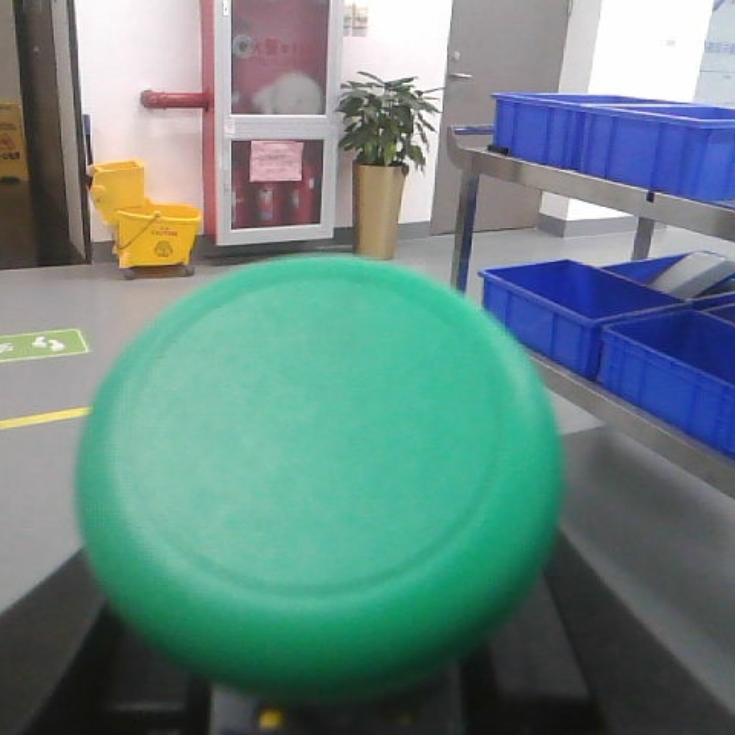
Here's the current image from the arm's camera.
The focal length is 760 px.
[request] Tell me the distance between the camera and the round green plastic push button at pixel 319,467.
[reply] The round green plastic push button at pixel 319,467 appears at a camera distance of 7.4 centimeters.
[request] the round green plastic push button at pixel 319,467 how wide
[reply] The width across the round green plastic push button at pixel 319,467 works out to 4.7 centimeters.
